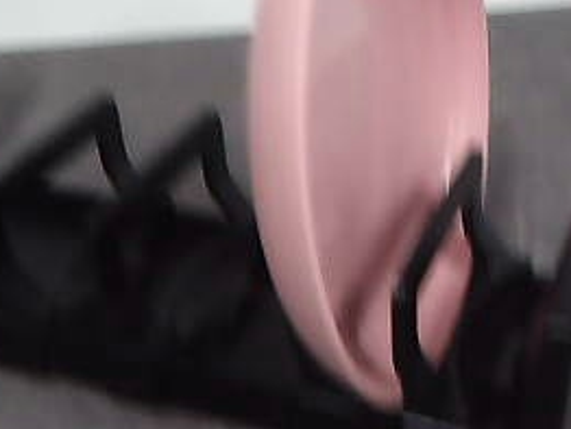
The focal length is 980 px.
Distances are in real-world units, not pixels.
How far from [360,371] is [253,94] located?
92 millimetres

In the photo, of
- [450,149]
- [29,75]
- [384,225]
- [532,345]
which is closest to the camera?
[532,345]

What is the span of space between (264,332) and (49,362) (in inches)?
3.48

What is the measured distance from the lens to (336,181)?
35.2 cm

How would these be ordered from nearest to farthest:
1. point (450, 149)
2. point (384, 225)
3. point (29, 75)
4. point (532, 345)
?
1. point (532, 345)
2. point (384, 225)
3. point (450, 149)
4. point (29, 75)

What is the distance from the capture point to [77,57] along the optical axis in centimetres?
69.3

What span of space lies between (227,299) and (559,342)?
0.505 ft

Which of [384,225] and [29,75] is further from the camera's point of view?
[29,75]

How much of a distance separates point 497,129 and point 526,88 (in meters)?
0.063

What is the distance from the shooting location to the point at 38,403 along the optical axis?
0.377m

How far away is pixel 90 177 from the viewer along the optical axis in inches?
21.09

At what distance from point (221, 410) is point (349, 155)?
105 millimetres

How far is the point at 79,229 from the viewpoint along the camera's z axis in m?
0.470

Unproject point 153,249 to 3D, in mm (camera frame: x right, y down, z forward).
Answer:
(-59, 16, 439)

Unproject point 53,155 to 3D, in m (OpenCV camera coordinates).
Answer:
(-0.097, -0.025, 0.408)

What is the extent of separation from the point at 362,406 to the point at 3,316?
15.2 centimetres

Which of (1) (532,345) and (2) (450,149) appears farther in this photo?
(2) (450,149)

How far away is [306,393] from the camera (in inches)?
13.52

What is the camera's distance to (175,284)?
409mm

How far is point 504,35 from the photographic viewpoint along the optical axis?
693 millimetres

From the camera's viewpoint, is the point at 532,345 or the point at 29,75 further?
the point at 29,75

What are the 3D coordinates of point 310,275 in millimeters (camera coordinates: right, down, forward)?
(7, 17, 272)

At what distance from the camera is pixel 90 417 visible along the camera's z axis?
0.369 m
